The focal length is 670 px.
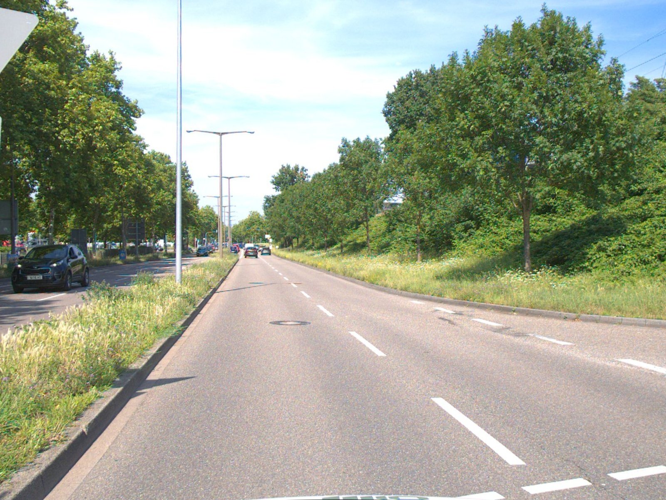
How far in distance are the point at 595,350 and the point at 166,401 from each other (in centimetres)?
651

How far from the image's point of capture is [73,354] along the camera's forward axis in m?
7.03

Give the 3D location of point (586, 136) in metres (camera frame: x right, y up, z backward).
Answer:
(7.76, 3.32, -20.44)

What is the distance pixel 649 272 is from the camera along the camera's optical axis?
18.9m

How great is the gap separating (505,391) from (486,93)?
660 inches

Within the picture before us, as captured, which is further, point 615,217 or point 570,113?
point 615,217

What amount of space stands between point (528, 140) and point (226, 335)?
13.4 m

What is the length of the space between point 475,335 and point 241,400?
19.9 ft

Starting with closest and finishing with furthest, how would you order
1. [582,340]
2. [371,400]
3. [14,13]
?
[14,13] → [371,400] → [582,340]

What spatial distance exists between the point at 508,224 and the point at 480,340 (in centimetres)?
2360

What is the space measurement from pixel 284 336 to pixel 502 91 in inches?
491

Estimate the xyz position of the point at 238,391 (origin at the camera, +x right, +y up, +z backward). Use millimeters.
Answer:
(-969, -1371, -6887)

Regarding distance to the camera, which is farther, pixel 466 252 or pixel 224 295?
pixel 466 252

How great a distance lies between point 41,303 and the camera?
58.8ft

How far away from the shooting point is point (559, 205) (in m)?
32.7

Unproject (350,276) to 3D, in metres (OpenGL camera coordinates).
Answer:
(0.86, -1.26, -33.08)

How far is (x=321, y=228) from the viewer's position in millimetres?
78616

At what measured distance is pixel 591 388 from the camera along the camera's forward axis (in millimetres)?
7129

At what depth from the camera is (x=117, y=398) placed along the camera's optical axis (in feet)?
20.0

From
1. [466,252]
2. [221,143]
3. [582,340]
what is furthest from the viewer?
[221,143]

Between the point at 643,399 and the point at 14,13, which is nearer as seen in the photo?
the point at 14,13

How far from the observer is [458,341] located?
35.4 ft

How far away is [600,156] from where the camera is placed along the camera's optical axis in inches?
748
